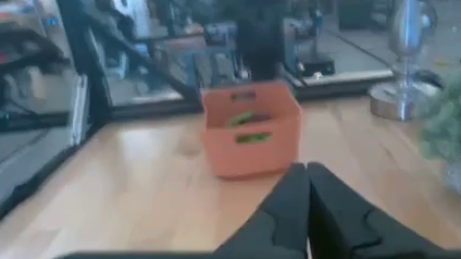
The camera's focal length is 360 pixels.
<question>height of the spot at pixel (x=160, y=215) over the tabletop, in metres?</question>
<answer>0.00 meters</answer>
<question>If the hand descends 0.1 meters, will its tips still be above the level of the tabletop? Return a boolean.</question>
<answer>True</answer>
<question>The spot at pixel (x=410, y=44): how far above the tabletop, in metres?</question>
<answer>0.12 meters</answer>
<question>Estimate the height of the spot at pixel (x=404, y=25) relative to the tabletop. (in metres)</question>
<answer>0.16 meters</answer>
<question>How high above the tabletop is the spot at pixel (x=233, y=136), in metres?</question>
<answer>0.07 meters</answer>
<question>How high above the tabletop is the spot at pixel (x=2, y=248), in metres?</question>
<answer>0.00 meters</answer>
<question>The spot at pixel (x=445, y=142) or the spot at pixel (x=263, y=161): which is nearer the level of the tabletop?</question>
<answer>The spot at pixel (x=263, y=161)</answer>
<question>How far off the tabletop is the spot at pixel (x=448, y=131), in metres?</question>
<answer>0.09 meters</answer>
